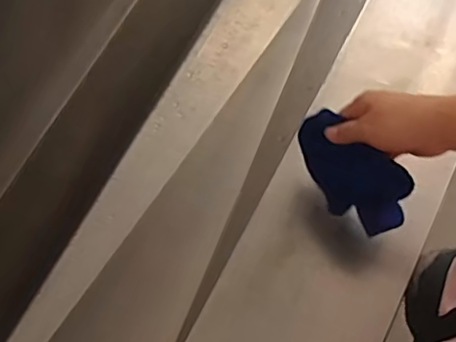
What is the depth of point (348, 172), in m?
0.56
